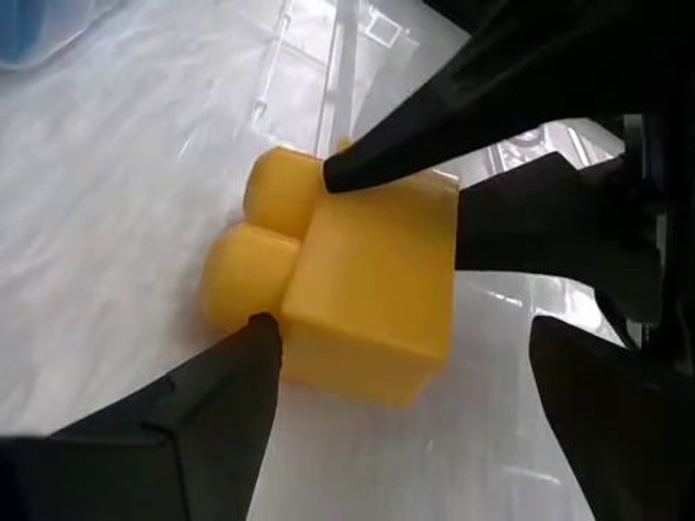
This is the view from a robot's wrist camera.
Question: Let me know the depth of the spot at 249,226. Roughly is fine.
Answer: About 118 mm

Question: what is distance of the spot at 339,172 to the camera
Roughly is fine.
Answer: About 114 mm

Question: Compare the spot at 278,22 with the spot at 254,222: which one is closer to the camera?
Answer: The spot at 254,222

Question: Please estimate how far the spot at 346,55 lies from the spot at 339,172. Roughly is fine.
Answer: About 165 mm

Question: am i right that the spot at 346,55 is further from camera than the spot at 649,317
Reply YES or NO.
Answer: YES

